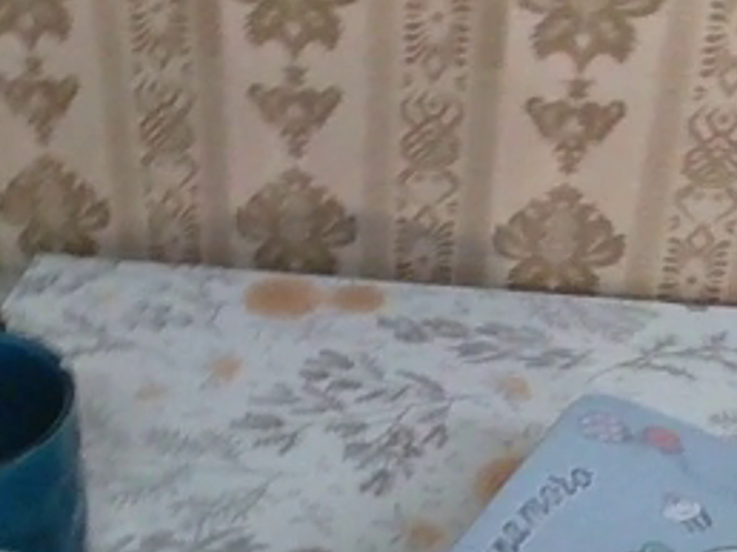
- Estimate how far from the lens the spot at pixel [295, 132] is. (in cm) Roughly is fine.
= 59
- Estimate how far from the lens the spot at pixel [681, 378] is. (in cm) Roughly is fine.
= 55
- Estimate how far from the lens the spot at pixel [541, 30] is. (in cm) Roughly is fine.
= 55
